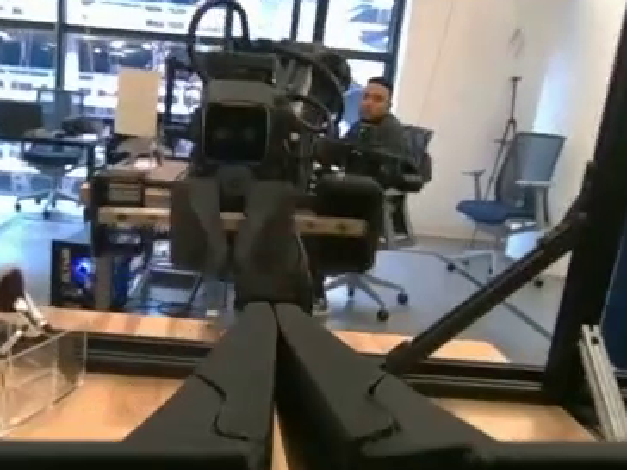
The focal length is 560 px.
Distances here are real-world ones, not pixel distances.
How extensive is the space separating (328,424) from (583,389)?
0.737m

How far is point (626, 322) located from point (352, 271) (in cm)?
286.3

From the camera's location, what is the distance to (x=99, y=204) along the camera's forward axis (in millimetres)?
342

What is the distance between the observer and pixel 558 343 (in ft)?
2.381

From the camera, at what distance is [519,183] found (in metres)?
3.949

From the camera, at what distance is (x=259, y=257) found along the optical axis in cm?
32.0

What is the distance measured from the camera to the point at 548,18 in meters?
4.144

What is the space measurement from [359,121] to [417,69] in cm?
156.2

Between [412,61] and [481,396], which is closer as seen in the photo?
[481,396]

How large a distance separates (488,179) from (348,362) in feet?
14.537

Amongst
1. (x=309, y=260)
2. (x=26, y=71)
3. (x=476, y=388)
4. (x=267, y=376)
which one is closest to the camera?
(x=267, y=376)

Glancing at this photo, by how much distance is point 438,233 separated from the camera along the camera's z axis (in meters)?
4.383

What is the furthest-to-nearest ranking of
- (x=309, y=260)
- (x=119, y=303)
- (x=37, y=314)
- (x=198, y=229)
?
(x=119, y=303) → (x=37, y=314) → (x=309, y=260) → (x=198, y=229)

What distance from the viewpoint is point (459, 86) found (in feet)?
13.784

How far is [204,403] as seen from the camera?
0.214ft

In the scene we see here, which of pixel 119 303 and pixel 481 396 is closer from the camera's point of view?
pixel 481 396

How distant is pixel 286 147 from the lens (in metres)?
0.375

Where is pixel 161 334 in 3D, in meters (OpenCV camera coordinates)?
(-0.210, 0.137, 0.746)

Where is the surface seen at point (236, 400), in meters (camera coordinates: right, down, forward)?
(-0.009, 0.020, 0.067)

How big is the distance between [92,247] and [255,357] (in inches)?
11.99

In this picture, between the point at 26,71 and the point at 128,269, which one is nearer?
the point at 128,269

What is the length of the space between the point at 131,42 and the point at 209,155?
413.2 cm

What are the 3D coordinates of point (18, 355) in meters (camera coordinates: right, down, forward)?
(-0.291, 0.120, 0.513)
